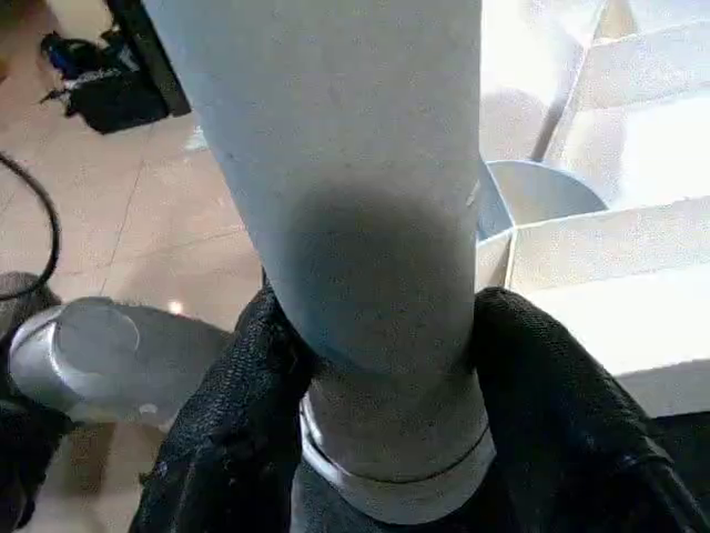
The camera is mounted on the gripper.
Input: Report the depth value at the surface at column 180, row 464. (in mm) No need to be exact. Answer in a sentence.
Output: Measured from the camera, the surface at column 180, row 464 is 65 mm away.
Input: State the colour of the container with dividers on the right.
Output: white
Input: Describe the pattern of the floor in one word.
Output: tiled
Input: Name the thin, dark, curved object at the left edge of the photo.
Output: a black cable
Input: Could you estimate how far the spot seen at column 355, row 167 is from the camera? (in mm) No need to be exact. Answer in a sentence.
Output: The spot seen at column 355, row 167 is at a depth of 60 mm.
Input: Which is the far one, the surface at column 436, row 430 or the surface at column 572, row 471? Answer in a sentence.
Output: Between the surface at column 436, row 430 and the surface at column 572, row 471, the one lying at greater depth is the surface at column 436, row 430.
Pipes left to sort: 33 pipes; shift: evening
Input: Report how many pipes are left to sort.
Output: 33 pipes
